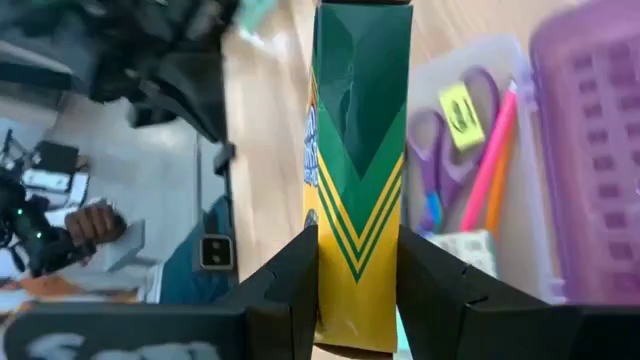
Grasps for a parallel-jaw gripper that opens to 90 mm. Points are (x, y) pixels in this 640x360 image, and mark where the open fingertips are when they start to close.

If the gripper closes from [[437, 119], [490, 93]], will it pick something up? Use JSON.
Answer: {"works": true}

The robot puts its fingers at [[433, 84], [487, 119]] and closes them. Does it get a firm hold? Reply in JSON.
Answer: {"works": false, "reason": "slips"}

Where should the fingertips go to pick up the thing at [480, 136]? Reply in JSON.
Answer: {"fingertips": [[437, 127], [495, 99]]}

